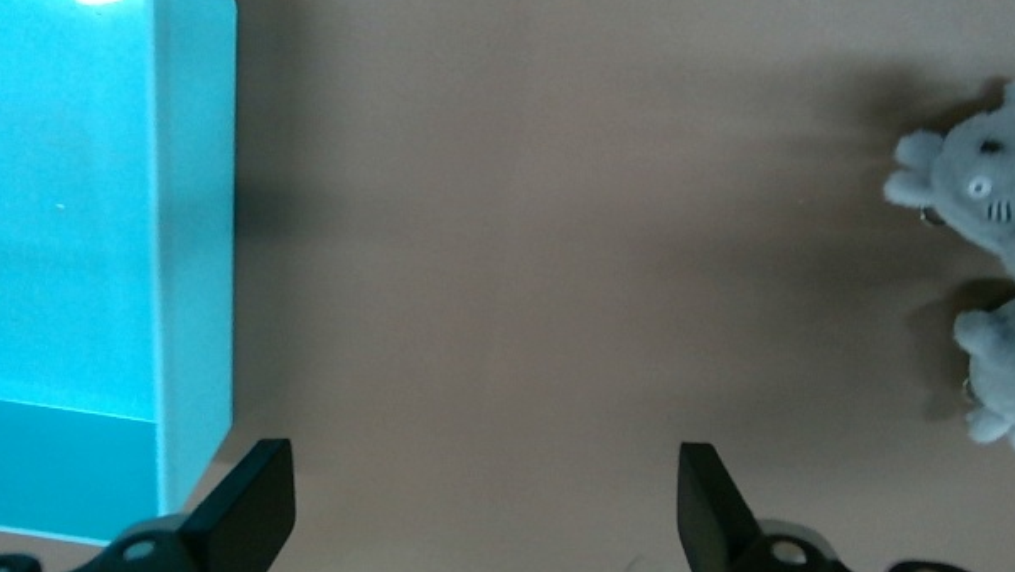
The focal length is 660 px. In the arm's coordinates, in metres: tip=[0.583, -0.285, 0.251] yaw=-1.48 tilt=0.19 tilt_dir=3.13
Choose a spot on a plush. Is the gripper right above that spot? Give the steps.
Plush: at (1014, 341)
Going straight down, the gripper lands at: (517, 220)
Gap right in the picture ~ 0.287 m
Gap up in the picture ~ -0.064 m
Picture right, in the arm's axes = (cos(yaw), sin(yaw)) = (cos(-1.48), sin(-1.48)) = (0.091, -0.996)
Picture up, in the arm's axes = (-sin(yaw), cos(yaw)) = (0.996, 0.091)
Move = gap right * picture right + gap up * picture up = 0.287 * (0.091, -0.996) + (-0.064) * (0.996, 0.091) = (-0.038, -0.292) m
Target = tip + move = (0.583, -0.285) + (-0.038, -0.292) = (0.545, -0.577) m
Length of the move = sqrt((-0.038)**2 + (-0.292)**2) = 0.294 m
Lined up (within 0.02 m)? 0.294 >= 0.02, so no
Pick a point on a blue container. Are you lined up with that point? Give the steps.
Blue container: at (107, 46)
Going straight down, the gripper lands at: (517, 220)
Gap right in the picture ~ -0.241 m
Gap up in the picture ~ 0.111 m
Picture right, in the arm's axes = (cos(yaw), sin(yaw)) = (cos(-1.48), sin(-1.48)) = (0.091, -0.996)
Picture up, in the arm's axes = (-sin(yaw), cos(yaw)) = (0.996, 0.091)
Move = gap right * picture right + gap up * picture up = -0.241 * (0.091, -0.996) + 0.111 * (0.996, 0.091) = (0.089, 0.250) m
Target = tip + move = (0.583, -0.285) + (0.089, 0.250) = (0.672, -0.035) m
Length of the move = sqrt(0.089**2 + 0.250**2) = 0.265 m
Lined up (within 0.02 m)? 0.265 >= 0.02, so no
